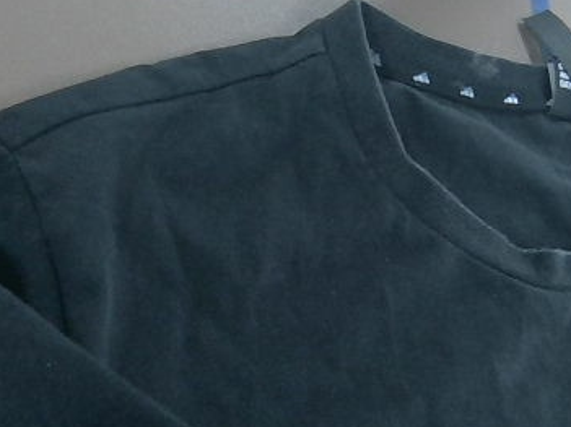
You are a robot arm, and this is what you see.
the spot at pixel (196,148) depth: 10 inches
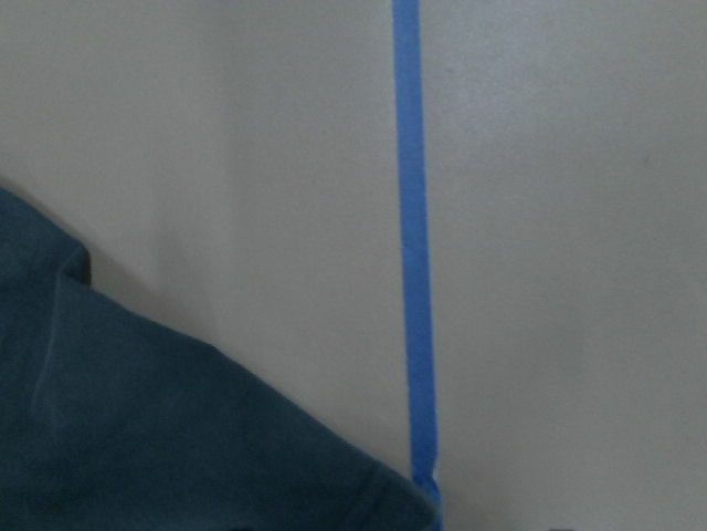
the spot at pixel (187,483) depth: 8 inches
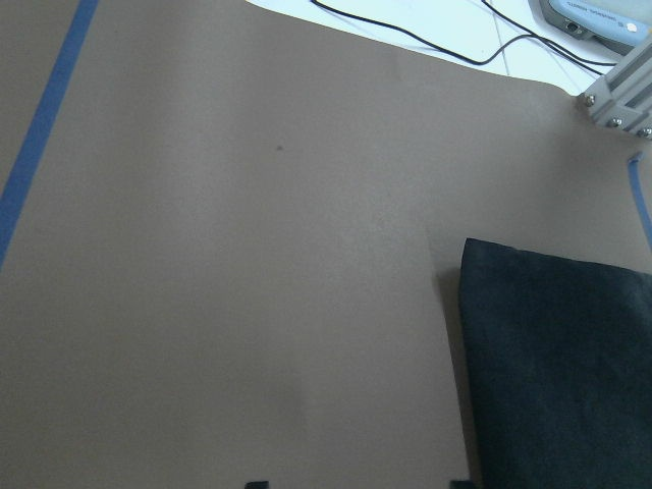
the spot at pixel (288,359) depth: 9 inches
